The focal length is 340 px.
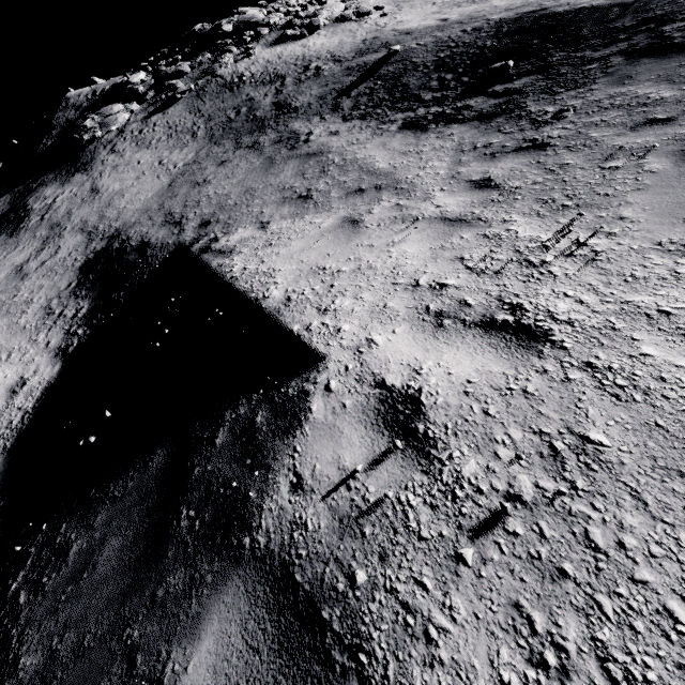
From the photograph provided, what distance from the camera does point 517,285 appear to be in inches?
112

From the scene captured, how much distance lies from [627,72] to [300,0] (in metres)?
25.4

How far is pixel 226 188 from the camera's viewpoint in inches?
373

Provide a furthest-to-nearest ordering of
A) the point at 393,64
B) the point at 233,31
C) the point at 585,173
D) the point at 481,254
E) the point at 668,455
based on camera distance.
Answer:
the point at 233,31 → the point at 393,64 → the point at 585,173 → the point at 481,254 → the point at 668,455

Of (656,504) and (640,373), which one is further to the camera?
(640,373)

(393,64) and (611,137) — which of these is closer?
(611,137)

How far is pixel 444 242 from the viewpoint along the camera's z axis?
12.5 ft

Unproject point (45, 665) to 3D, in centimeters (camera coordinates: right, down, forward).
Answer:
(-190, 207, 220)

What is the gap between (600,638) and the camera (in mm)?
1272

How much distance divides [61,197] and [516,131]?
53.2 feet

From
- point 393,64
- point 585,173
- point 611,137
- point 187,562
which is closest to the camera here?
point 187,562

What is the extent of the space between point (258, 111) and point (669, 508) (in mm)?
15839

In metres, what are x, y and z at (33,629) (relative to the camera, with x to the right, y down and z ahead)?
(-2.26, 2.10, 2.50)

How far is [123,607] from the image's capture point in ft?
7.07

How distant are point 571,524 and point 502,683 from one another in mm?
673

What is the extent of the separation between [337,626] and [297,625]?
20cm

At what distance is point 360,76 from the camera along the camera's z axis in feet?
39.2

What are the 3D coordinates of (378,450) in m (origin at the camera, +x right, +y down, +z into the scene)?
(0.21, 0.64, 2.05)

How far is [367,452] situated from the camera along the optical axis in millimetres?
2059

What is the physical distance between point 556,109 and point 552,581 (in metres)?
6.94

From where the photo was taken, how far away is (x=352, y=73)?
489 inches

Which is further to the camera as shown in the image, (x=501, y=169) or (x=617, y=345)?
(x=501, y=169)

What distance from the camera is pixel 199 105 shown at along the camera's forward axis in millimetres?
15891
